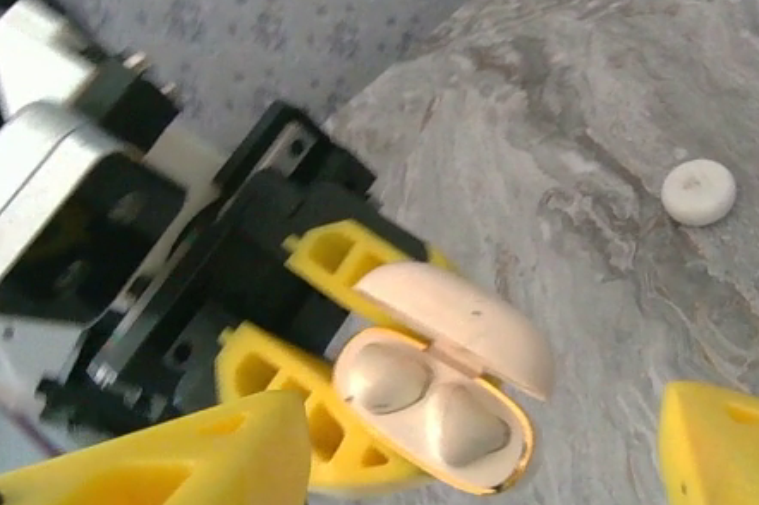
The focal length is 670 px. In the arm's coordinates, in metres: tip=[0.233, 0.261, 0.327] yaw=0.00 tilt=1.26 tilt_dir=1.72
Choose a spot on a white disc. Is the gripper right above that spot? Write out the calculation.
White disc: pixel (698, 189)
Going straight down, the gripper lands: below the image
Gap right in the image ≈ 0.032 m
Gap up in the image ≈ 0.266 m
Image right, in the arm's axes = (cos(yaw), sin(yaw)) = (cos(0.00), sin(0.00)) = (1.000, 0.000)
Image up, in the arm's axes = (-sin(yaw), cos(yaw)) = (0.000, 1.000)
Move = gap right × image right + gap up × image up = 0.032 × (1.000, 0.000) + 0.266 × (0.000, 1.000) = (0.032, 0.266) m
Target = tip + move = (0.233, 0.261) + (0.032, 0.266) = (0.265, 0.527) m
Distance to move = √(0.032² + 0.266²) = 0.268 m
Lined up (within 0.02 m)? 0.268 ≥ 0.02, so no
